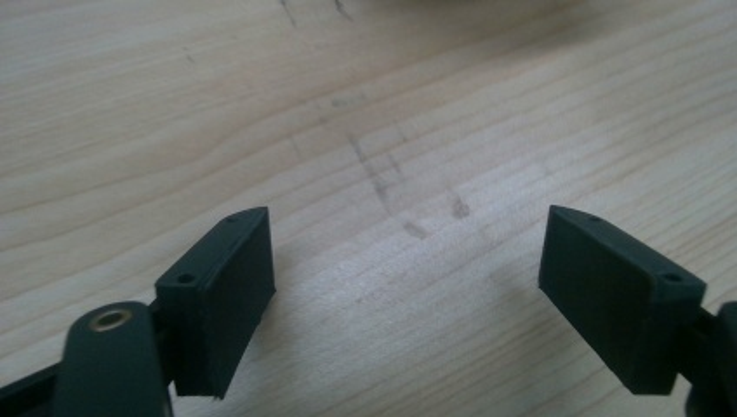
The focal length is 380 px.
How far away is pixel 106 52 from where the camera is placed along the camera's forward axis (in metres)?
0.149

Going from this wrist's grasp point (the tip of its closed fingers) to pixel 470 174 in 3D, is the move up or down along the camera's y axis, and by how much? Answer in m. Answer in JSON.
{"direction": "up", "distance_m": 0.020}

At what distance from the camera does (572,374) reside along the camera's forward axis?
0.111 metres

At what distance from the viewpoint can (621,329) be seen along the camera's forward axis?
71 millimetres

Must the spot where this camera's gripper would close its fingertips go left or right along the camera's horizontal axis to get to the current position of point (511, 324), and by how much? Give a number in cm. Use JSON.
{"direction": "right", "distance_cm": 3.4}

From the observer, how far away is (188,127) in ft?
0.453

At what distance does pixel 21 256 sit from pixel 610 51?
9.24 inches

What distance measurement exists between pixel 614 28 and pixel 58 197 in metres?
0.232

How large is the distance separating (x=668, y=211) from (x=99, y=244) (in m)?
0.194

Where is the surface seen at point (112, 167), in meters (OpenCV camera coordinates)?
(-0.090, -0.014, 0.131)

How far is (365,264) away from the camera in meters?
0.121

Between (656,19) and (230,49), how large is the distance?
190mm

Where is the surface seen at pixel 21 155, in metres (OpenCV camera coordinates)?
(-0.122, -0.019, 0.132)

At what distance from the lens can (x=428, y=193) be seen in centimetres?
13.2

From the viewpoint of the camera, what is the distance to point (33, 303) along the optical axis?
11.3 centimetres

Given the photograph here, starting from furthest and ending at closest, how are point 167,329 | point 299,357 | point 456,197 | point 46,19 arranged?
point 46,19
point 456,197
point 299,357
point 167,329

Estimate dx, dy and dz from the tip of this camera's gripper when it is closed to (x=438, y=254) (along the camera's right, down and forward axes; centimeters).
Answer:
(1.3, 0.8, 1.0)

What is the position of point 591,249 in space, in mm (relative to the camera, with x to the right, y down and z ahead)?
(46, 8, 77)

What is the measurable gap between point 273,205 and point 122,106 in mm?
72

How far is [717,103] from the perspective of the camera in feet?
0.505

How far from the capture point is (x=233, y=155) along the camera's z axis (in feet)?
0.442

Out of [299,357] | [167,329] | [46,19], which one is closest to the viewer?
[167,329]

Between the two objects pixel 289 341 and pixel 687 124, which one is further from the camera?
pixel 687 124

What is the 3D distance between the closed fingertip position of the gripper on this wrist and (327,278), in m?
0.028

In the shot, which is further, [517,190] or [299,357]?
[517,190]

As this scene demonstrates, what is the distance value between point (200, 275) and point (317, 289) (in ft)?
0.183
